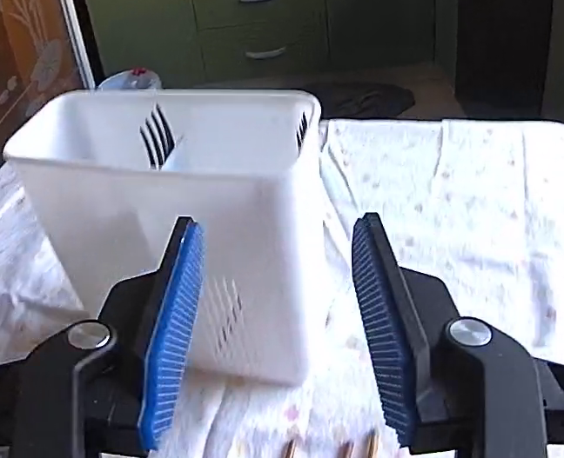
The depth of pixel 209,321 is 0.273 m.
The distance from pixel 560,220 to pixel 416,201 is 0.115 m.
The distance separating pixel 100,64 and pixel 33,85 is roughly 0.561 m.
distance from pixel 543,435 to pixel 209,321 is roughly 0.224 m
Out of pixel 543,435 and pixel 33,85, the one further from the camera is pixel 33,85.
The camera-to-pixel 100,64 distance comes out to 1.956 m.
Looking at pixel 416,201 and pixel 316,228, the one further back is pixel 416,201.
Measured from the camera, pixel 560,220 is 0.372 m away.
